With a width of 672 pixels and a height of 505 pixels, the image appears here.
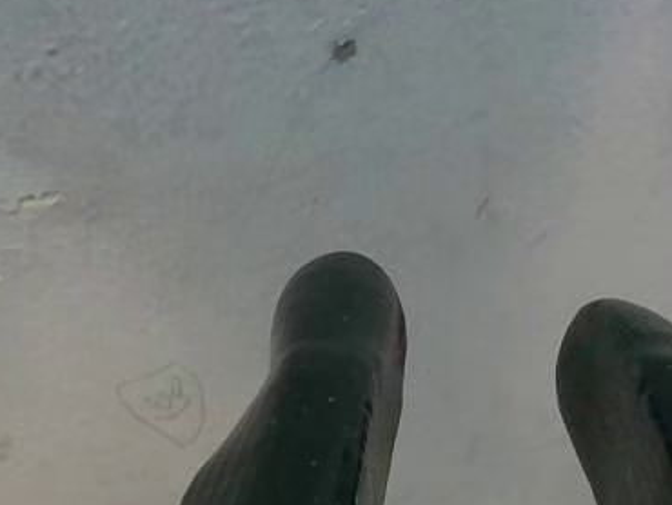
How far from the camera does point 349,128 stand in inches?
10.36

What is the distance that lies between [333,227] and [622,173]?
0.410 feet

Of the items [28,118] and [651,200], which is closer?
[28,118]

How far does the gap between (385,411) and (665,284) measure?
29.6cm

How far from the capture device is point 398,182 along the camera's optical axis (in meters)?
0.28

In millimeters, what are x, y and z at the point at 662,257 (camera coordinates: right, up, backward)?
(151, -2, -325)

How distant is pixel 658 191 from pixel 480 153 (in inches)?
3.56

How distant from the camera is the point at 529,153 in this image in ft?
0.93

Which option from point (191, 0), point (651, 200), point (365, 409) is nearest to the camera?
point (365, 409)

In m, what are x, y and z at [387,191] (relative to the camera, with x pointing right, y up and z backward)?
(0.020, 0.023, -0.278)

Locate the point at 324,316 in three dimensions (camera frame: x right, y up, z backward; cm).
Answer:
(-0.1, -0.8, -8.7)

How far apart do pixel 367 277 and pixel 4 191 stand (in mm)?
186

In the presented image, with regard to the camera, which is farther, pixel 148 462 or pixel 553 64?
pixel 148 462

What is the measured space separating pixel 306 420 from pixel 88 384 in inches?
9.48

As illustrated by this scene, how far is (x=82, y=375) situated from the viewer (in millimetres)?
284

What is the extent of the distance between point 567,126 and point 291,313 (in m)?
0.22

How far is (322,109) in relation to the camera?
25.8 cm

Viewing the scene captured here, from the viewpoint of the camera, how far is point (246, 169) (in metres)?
0.26

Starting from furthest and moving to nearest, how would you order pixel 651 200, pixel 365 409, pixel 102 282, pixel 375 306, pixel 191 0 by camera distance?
pixel 651 200 → pixel 102 282 → pixel 191 0 → pixel 375 306 → pixel 365 409

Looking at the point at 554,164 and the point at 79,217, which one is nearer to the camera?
the point at 79,217

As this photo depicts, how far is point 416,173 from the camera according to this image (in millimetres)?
277

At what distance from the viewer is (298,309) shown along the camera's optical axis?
0.09 m

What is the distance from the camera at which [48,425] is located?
29.2 centimetres
